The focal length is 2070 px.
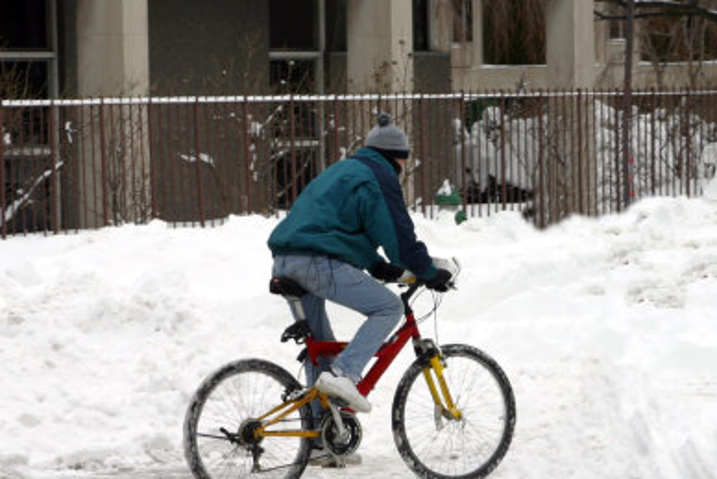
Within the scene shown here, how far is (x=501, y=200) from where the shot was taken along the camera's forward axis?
101 feet

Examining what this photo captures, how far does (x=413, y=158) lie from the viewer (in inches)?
1183

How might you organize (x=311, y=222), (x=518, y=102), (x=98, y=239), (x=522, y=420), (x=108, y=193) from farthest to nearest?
(x=518, y=102) → (x=108, y=193) → (x=98, y=239) → (x=522, y=420) → (x=311, y=222)

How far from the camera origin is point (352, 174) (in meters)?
10.3

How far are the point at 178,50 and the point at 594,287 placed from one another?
22.6 m

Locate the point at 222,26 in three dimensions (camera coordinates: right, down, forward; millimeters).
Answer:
(-2567, -4016, 39059)

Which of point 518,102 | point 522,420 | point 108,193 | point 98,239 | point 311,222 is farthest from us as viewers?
point 518,102

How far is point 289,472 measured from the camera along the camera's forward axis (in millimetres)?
10429

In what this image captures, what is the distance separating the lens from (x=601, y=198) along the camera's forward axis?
3248 centimetres

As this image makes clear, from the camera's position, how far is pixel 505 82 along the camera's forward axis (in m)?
76.9

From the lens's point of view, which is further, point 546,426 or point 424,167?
point 424,167

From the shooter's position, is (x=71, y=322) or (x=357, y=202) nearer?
(x=357, y=202)

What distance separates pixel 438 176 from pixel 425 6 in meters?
13.8

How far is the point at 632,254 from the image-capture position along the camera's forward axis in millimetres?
17798

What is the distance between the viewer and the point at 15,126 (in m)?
24.8

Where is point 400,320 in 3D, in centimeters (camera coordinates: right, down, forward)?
(21, 42, 1062)

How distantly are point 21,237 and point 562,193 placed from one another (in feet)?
37.8

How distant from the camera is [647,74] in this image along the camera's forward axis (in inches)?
2932

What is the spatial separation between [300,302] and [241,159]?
638 inches

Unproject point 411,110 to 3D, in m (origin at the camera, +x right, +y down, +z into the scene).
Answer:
(0.75, -1.84, 29.42)

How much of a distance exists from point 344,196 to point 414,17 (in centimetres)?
3338

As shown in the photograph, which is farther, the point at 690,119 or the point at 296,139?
the point at 690,119

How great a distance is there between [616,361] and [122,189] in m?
12.5
